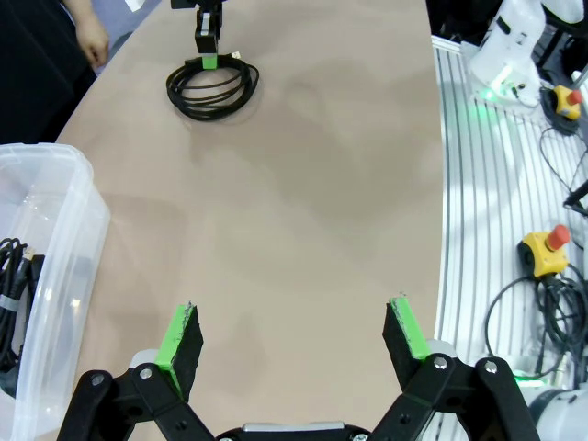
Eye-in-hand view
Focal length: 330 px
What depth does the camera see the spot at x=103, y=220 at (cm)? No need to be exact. 36 cm
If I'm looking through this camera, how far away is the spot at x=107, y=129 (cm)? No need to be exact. 44 cm
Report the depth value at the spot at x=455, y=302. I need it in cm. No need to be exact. 50 cm
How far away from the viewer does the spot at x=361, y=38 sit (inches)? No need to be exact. 21 in
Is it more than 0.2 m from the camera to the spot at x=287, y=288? Yes
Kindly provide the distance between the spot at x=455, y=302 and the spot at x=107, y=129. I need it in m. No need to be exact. 0.62 m
